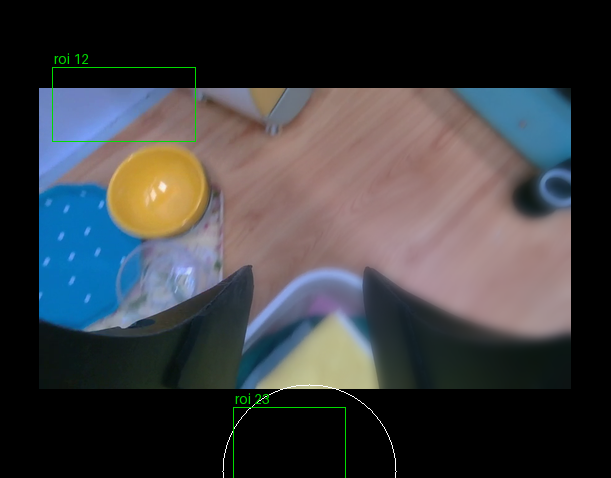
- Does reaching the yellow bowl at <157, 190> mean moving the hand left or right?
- left
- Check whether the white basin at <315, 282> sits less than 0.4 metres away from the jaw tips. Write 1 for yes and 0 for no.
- 1
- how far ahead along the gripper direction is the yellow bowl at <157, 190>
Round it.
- 0.18 metres
